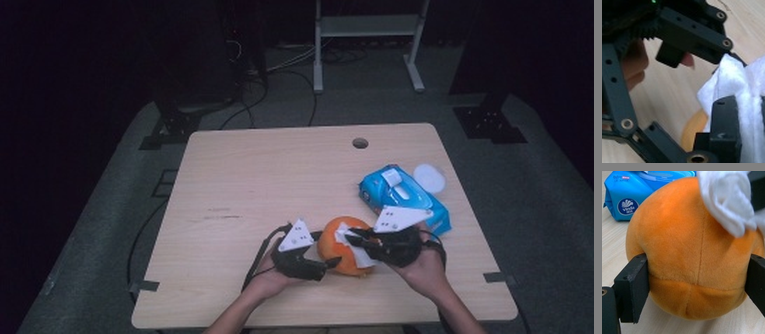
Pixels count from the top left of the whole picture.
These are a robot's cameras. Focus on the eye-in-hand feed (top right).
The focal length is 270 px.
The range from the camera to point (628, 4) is 15.7 centimeters.
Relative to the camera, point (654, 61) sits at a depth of 32.1 centimeters.
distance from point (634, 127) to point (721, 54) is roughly 7.3 centimeters
